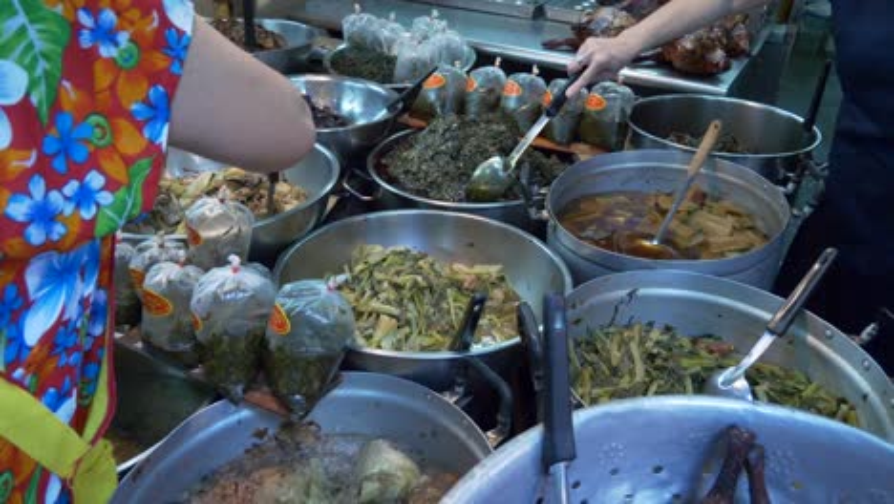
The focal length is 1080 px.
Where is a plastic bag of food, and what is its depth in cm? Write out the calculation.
Position in the image: (232, 323)
Endpoints: (228, 396), (235, 256)
Apparent size = √((235 − 228)² + (396 − 256)²) = 140 px
True size ≈ 17.2 cm
Distance = focal length × true size ÷ apparent size = 1080 × 17.2 ÷ 140 = 132.7 cm
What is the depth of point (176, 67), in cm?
96.2
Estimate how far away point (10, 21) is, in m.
0.90
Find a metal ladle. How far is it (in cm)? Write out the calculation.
Position in the image: (770, 333)
Endpoints: (721, 396), (835, 251)
Apparent size = √((835 − 721)² + (396 − 251)²) = 184 px
True size ≈ 22.7 cm
Distance = focal length × true size ÷ apparent size = 1080 × 22.7 ÷ 184 = 133.2 cm
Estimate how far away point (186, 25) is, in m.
0.96
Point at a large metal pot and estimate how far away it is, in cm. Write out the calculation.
Position in the image: (438, 245)
Endpoints: (277, 264), (568, 291)
Apparent size = √((568 − 277)² + (291 − 264)²) = 292 px
True size ≈ 44.4 cm
Distance = focal length × true size ÷ apparent size = 1080 × 44.4 ÷ 292 = 164.2 cm
